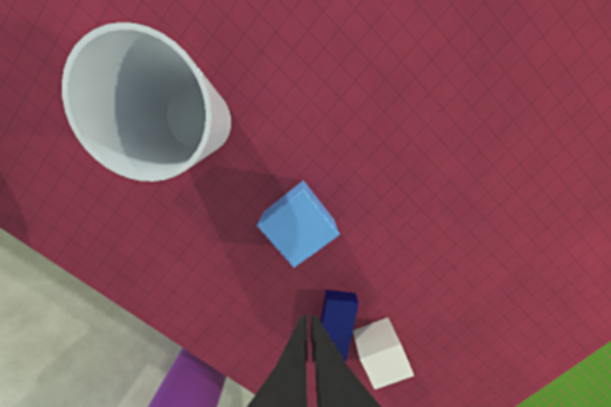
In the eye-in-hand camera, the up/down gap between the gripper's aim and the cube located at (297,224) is 3 centimeters up.
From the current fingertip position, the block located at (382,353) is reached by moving 7 centimeters to the right, 10 centimeters down and 8 centimeters forward.
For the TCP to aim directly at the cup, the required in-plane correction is 12 centimeters to the left and 13 centimeters up.
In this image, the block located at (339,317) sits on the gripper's right.
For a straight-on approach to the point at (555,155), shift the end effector 23 centimeters to the right and 9 centimeters up.
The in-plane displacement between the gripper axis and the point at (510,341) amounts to 24 centimeters to the right and 12 centimeters down.
